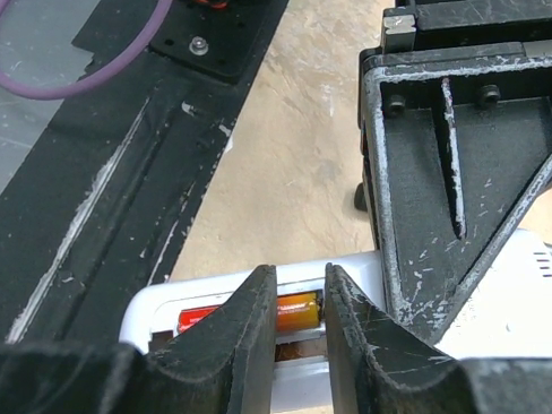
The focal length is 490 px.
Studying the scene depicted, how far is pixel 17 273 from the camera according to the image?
0.922 ft

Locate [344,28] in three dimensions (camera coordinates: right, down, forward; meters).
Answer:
(0.056, -0.147, 0.396)

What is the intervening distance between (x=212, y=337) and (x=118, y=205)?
0.237 metres

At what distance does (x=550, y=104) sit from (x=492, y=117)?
0.062 ft

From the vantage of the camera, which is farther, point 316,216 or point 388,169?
point 316,216

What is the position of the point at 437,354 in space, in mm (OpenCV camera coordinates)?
(26, 24, 79)

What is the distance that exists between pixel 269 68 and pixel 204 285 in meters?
0.243

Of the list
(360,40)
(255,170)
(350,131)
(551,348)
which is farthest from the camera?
(360,40)

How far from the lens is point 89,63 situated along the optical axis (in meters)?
0.342

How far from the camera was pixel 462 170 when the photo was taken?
14.7 centimetres

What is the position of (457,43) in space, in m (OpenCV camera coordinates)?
(0.058, -0.052, 0.150)

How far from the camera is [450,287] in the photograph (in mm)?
138

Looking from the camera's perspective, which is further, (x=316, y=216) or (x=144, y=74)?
(x=144, y=74)

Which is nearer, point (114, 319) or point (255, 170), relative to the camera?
point (114, 319)

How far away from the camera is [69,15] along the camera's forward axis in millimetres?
355

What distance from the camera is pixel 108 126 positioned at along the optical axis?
326mm

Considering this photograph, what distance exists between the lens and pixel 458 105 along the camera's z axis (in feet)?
0.505

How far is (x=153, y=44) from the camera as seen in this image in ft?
1.151

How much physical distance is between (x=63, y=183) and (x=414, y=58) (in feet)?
0.774

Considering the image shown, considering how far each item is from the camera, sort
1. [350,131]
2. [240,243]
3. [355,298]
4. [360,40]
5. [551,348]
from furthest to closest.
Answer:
1. [360,40]
2. [350,131]
3. [240,243]
4. [551,348]
5. [355,298]

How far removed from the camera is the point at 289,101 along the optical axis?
0.358m

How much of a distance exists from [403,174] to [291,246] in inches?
6.70

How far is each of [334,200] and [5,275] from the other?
0.199m
